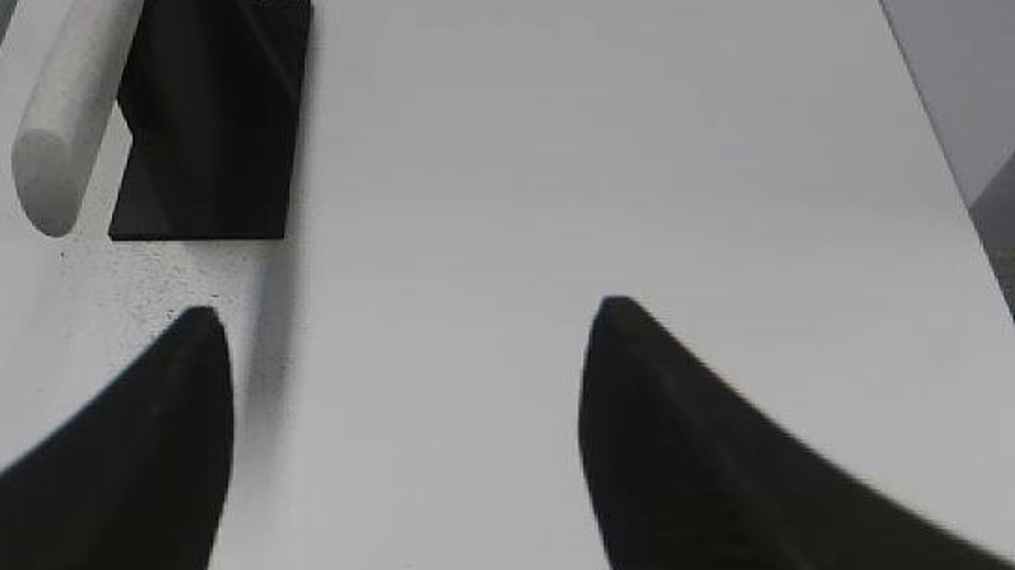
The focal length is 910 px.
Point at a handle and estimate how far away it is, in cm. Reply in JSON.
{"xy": [85, 70], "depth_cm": 27.4}
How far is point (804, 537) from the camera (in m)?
0.069
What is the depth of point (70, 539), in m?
0.070
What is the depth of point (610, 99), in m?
0.454
